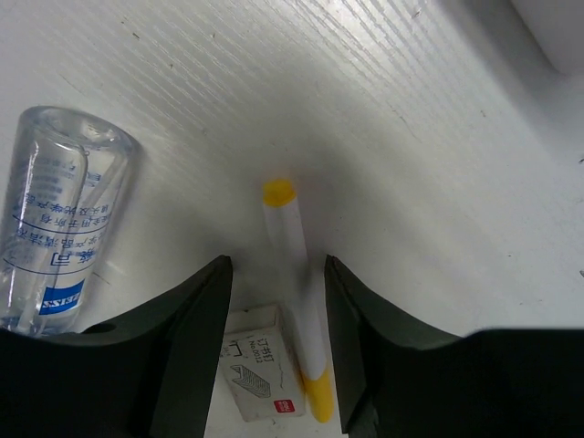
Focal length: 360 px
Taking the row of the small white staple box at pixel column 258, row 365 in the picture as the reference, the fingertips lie above it.
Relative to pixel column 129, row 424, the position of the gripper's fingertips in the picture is higher.
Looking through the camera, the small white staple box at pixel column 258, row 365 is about 15.3 cm away.
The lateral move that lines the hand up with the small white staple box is 0.8 cm left.
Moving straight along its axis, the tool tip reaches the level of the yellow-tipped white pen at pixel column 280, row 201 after 0.6 cm.
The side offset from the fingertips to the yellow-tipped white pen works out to 0.2 cm right.
